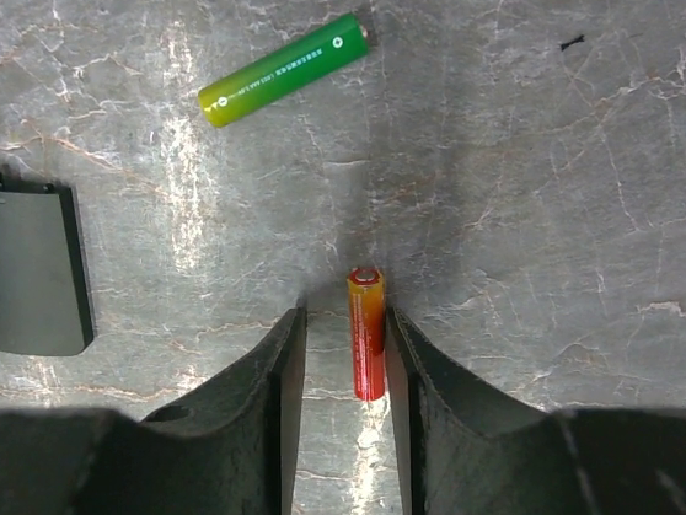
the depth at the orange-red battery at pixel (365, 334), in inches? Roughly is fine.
6 inches

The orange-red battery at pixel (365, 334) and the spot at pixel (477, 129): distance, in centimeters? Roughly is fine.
7 centimeters

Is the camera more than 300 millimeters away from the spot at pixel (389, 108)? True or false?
False

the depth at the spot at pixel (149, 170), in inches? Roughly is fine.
5 inches

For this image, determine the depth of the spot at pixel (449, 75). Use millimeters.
121 millimeters

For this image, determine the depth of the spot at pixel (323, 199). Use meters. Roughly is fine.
0.14 meters

